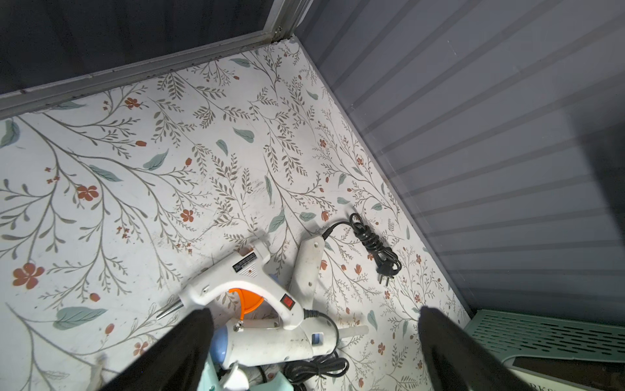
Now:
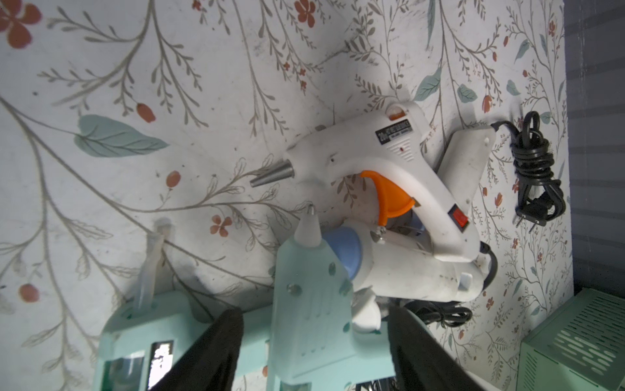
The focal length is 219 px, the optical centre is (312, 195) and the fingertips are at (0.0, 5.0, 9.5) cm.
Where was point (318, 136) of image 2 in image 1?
[197, 278]
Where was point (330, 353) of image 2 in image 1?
out of view
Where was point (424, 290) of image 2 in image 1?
[281, 353]
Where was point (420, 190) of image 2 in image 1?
[262, 292]
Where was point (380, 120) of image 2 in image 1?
[235, 258]
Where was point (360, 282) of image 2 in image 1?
[228, 359]
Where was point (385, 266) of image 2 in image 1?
[243, 344]
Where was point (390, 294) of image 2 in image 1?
[256, 363]
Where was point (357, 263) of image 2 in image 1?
[225, 348]
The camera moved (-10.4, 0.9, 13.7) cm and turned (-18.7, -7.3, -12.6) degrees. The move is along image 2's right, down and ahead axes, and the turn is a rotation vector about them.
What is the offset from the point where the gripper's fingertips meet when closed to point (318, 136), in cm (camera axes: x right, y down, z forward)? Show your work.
Match in image 1: (197, 278)
Lens distortion: small
With the camera's turn undone = (197, 278) rotated by (18.7, 7.3, 12.6) degrees = (229, 180)
Parallax in x = 229 - 318 = -89 px
Pixels from centre = 229 - 312 = -83 px
Depth = (focal length * move right - pixels from centre * move ahead) / parallax = (219 * (-10.4) - (-83) * 13.7) / (-89) = (-2277.6 - (-1137.1)) / (-89) = -1140.5 / (-89) = 12.8 cm
Right of the camera: about 0.4 cm
Down from the camera: about -3.2 cm
From the fingertips = (right, down, depth) - fingertips = (0.4, -3.2, 12.8) - (0.0, 5.0, 9.5) = (0.4, -8.2, 3.3) cm
Between the fingers? no
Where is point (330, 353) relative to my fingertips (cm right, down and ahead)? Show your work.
Match in image 1: out of view, so can't triangulate
Estimated depth: about 10.5 cm
Right of the camera: about 0.9 cm
Down from the camera: about 7.1 cm
From the fingertips = (right, down, depth) - fingertips = (0.9, 7.1, 10.5) - (0.0, 5.0, 9.5) = (0.9, 2.1, 1.0) cm
Between the fingers? no
